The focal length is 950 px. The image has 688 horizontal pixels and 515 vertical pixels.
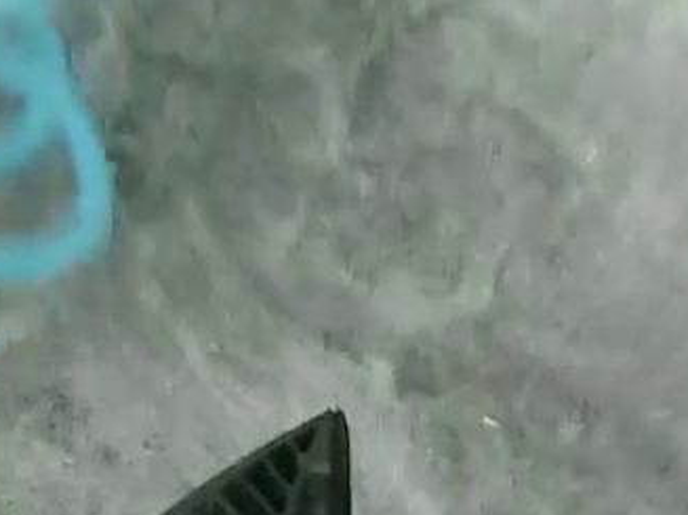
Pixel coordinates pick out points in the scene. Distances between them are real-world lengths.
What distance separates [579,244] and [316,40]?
0.068 meters

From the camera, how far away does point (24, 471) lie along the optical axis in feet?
0.627

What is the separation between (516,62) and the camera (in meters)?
0.197

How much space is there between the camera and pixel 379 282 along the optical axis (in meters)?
0.193

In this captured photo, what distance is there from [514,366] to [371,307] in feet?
0.104

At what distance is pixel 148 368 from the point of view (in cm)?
19.2

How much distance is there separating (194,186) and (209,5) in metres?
0.037

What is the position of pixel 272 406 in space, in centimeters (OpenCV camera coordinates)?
(-1.4, 3.0, 19.1)

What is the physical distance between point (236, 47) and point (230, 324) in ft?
0.185

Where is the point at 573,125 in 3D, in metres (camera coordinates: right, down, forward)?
(0.048, -0.028, 0.195)

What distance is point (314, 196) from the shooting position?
0.194 m

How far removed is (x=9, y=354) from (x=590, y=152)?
0.124 meters

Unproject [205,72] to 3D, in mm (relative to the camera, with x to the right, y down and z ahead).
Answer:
(-28, -37, 197)

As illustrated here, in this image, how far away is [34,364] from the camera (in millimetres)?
193

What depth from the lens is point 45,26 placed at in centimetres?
19.7

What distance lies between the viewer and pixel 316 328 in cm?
19.2

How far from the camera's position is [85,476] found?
0.626ft
